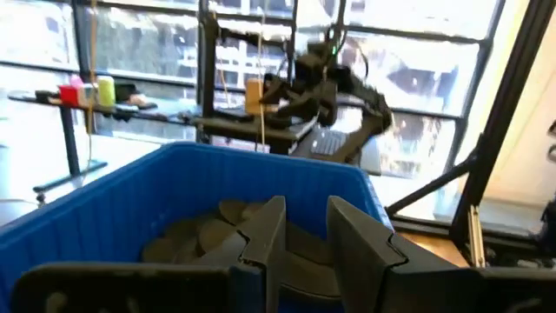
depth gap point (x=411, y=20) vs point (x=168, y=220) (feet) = 7.7
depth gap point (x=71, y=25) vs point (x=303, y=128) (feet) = 7.2
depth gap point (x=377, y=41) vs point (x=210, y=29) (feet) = 6.6
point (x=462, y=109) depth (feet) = 10.5
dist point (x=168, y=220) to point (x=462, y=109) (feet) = 11.6
